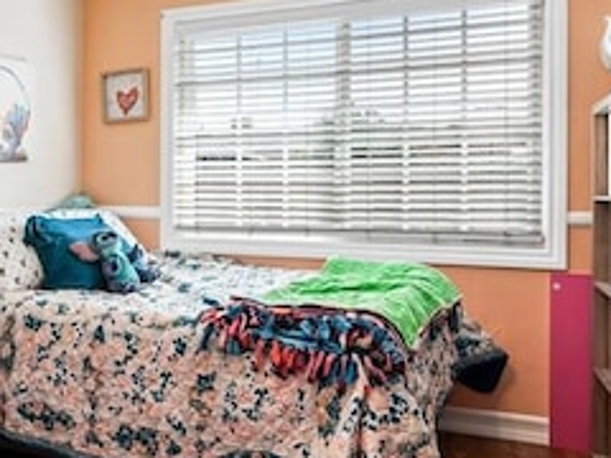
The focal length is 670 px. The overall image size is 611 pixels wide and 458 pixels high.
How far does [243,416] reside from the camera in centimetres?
203

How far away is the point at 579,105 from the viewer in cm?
328

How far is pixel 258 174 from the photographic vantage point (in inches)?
145

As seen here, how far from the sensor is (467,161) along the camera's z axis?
3.44m

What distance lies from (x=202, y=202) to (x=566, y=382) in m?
1.92

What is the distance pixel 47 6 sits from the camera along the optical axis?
11.3 feet

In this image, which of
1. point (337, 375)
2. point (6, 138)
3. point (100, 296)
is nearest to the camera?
point (337, 375)

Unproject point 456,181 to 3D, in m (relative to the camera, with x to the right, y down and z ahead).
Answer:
(0.68, -0.24, 3.45)

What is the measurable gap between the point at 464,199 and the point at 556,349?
76 cm

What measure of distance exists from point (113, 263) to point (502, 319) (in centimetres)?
181

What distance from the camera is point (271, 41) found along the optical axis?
363 cm

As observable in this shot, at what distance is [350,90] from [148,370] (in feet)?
6.46

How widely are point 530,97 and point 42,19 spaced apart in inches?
98.3

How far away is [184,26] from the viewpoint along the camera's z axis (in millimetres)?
3700

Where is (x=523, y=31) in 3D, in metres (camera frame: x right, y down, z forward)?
(0.96, -0.92, 3.33)

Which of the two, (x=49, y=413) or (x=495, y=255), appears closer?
(x=49, y=413)

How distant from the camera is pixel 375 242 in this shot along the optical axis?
3527 mm

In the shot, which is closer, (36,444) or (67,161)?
(36,444)

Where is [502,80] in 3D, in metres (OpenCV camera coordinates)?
(0.87, -0.71, 3.37)

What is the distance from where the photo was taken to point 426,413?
7.11 ft

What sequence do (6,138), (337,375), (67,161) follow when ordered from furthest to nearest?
(67,161) > (6,138) > (337,375)

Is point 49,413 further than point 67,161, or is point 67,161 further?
point 67,161

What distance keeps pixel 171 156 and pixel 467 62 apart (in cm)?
160
